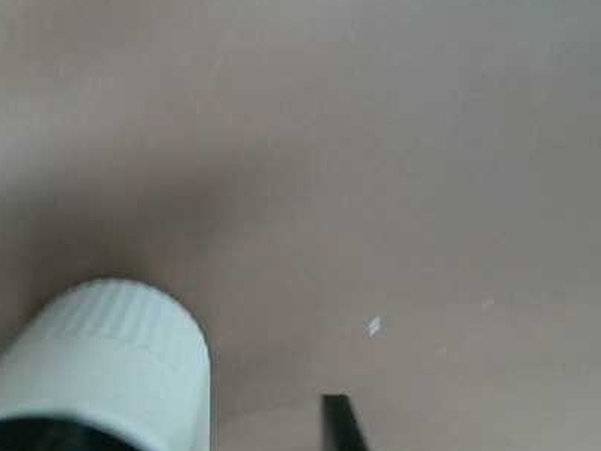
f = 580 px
(1) What distance separates the spot at pixel (573, 435) from the camera?
Solution: The depth is 26.6 cm.
(2) If you stretched a string from the cup near (118, 372) straight to the spot at pixel (381, 362), how long would it be?
Solution: They're about 12.3 cm apart.
(3) Quick one: depth of the spot at pixel (330, 283)?
Solution: Around 23.4 cm.
(4) How much farther from the camera is the spot at pixel (381, 362) than the cup near (118, 372)?
Solution: About 8.7 cm.
(5) Check: the spot at pixel (558, 39) nearer than 31 cm to camera?
Solution: yes
(6) Report the depth value at the spot at pixel (220, 142).
Solution: The depth is 21.3 cm.
(7) What depth does the camera see the spot at pixel (573, 52) at?
Solution: 21.5 cm or so.
(8) Please report the distance between the lens and the spot at pixel (463, 104).
Solution: 21.7 cm.
